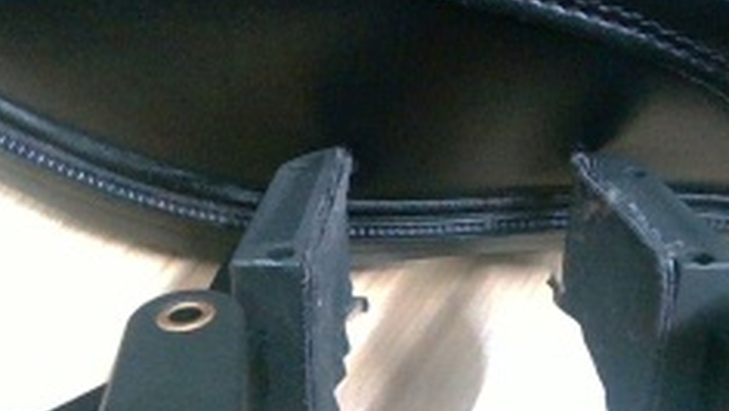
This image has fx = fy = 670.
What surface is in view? A pale, wood-like surface
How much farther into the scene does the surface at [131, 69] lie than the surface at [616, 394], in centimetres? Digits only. 3.2
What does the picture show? Dark gripper jaws are next to what looks like a shiny black leather shoe with a stitched edge, on a pale surface.
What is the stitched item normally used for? It is worn on the foot to protect it while walking.
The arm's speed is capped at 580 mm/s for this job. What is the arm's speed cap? The arm's speed is capped at 580 mm/s.
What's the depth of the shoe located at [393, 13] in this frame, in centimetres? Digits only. 10.6
